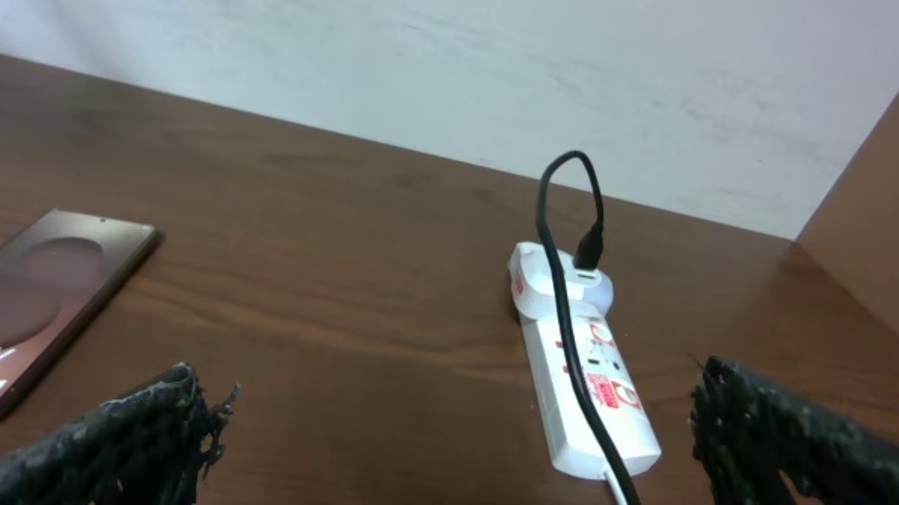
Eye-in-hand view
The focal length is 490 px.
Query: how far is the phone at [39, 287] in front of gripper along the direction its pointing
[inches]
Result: 6.8 in
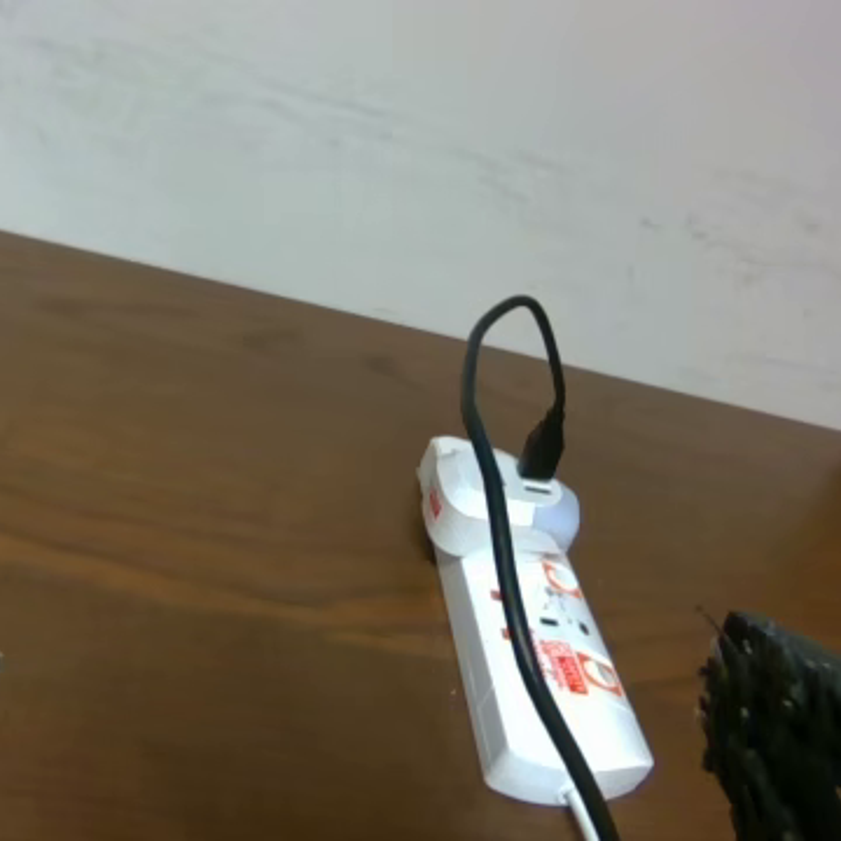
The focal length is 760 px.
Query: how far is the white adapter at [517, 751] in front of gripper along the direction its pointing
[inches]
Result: 4.9 in
